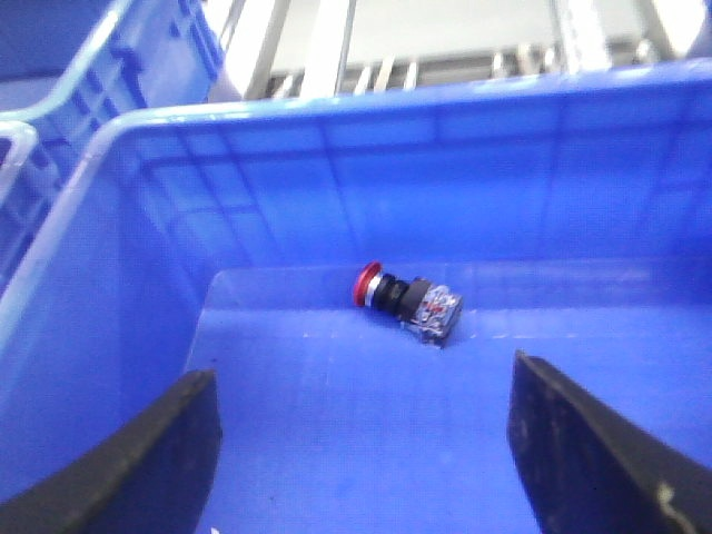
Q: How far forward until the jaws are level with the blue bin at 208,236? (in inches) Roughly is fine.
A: The blue bin at 208,236: 12 in.
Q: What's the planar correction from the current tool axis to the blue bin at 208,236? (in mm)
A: You'd move 119 mm left and 68 mm down.
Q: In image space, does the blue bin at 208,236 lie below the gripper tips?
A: No.
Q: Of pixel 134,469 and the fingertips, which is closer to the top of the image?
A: The fingertips are closer to the top edge than pixel 134,469.
